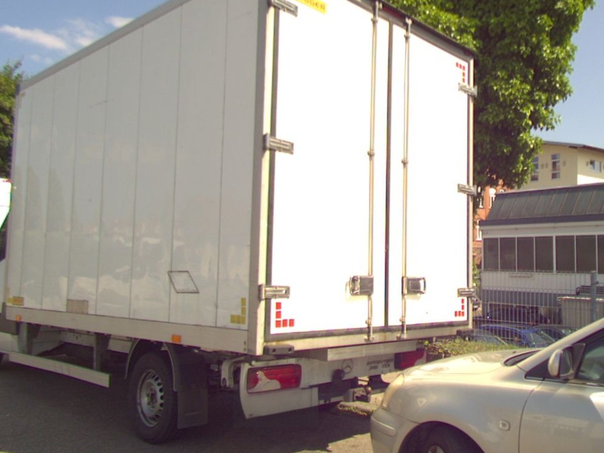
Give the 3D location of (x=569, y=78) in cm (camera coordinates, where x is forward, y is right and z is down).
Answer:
(754, 353, -191)

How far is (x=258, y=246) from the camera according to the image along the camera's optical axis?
12.0ft

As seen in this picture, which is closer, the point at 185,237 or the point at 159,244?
the point at 185,237

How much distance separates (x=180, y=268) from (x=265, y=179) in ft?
3.32

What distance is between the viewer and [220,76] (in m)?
4.06

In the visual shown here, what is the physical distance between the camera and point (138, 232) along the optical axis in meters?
4.74

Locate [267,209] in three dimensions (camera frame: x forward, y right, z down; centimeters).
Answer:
(366, -20, -10)

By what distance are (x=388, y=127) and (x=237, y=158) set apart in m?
1.21

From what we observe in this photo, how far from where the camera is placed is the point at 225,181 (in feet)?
13.0

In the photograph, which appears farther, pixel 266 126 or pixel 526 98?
pixel 526 98

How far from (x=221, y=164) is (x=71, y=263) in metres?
2.28

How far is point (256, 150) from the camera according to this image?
3757 millimetres

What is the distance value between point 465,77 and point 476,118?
377mm

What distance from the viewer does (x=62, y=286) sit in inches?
225

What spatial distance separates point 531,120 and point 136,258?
5.00 metres

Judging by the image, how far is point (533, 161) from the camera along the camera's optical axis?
309 inches

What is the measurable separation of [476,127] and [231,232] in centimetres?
262

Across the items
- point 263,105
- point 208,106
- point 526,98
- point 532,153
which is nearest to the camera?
point 263,105

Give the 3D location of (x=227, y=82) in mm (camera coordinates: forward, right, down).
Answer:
(3999, -470, -901)

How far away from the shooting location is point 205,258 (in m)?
4.05

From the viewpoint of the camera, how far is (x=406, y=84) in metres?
4.61

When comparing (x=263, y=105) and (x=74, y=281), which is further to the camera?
(x=74, y=281)

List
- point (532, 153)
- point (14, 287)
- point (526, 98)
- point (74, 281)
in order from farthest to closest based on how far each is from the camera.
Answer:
point (532, 153) > point (526, 98) > point (14, 287) > point (74, 281)
